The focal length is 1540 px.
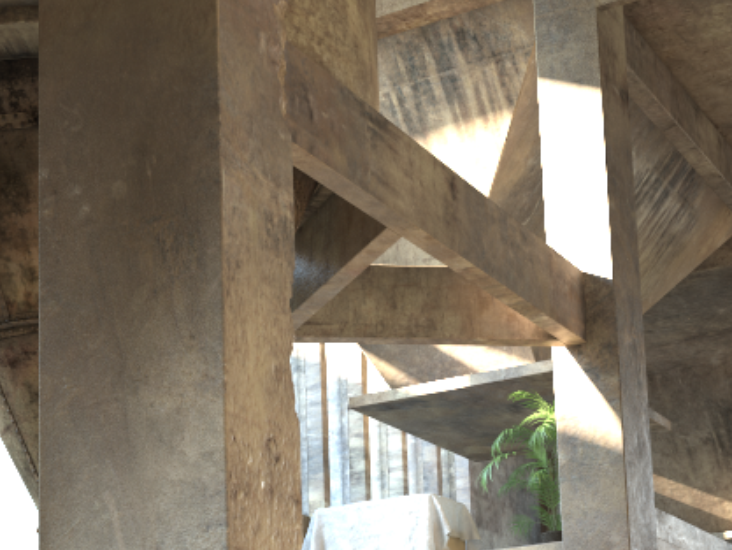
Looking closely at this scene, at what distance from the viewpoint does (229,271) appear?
23.5 ft

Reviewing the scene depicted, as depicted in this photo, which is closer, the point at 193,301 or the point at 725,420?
the point at 193,301

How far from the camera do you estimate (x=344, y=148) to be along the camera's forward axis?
33.9ft

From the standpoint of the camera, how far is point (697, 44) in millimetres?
16574

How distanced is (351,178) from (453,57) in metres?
5.95

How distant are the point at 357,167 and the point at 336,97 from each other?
0.46 metres

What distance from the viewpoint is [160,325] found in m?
7.22

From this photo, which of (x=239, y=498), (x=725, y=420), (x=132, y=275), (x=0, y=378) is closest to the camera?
(x=239, y=498)

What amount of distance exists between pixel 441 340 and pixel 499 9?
382cm

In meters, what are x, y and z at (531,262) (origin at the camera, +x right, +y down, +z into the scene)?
(1.35, -0.09, 12.86)

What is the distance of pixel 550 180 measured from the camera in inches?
565

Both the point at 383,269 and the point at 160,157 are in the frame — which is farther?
the point at 383,269

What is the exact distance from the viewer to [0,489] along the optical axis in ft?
187

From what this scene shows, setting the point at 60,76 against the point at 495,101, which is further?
the point at 495,101

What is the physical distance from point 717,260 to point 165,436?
15.3 metres

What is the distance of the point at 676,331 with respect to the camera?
23.7 meters

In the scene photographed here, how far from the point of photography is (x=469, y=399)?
56.0 ft

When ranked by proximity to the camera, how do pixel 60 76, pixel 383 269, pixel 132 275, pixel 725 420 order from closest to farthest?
pixel 132 275, pixel 60 76, pixel 383 269, pixel 725 420

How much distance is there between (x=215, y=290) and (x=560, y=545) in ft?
24.2

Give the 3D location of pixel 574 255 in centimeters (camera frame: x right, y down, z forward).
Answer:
(186, -16, 1402)

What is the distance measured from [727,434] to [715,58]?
10563 mm

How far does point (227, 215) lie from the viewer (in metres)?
7.25

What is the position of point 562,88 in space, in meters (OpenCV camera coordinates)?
(1.79, -1.65, 14.57)
